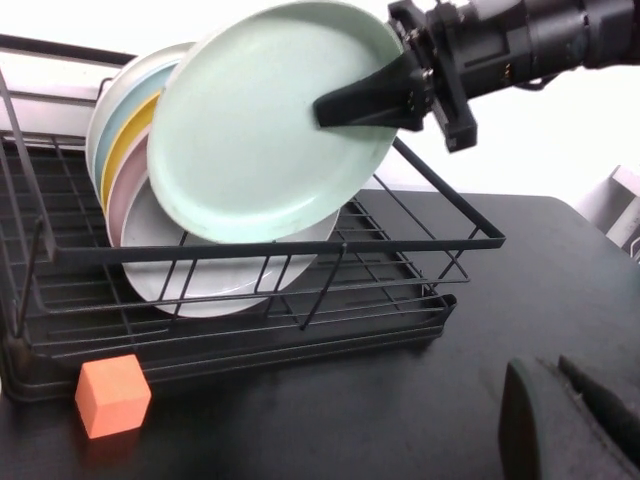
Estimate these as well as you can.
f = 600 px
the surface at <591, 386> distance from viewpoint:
9.5 cm
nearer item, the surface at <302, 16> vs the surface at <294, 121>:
the surface at <302, 16>
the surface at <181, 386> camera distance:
47.2 cm
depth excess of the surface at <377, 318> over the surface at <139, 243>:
16.6 cm
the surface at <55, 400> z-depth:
42.2 cm
